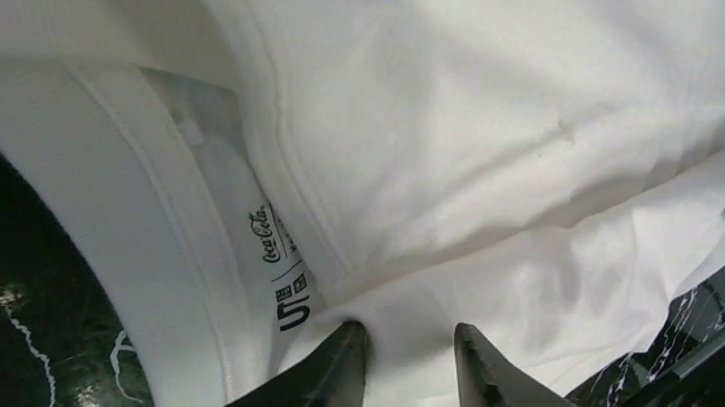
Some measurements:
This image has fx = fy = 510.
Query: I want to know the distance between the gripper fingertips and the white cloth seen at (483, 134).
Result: ~65 mm
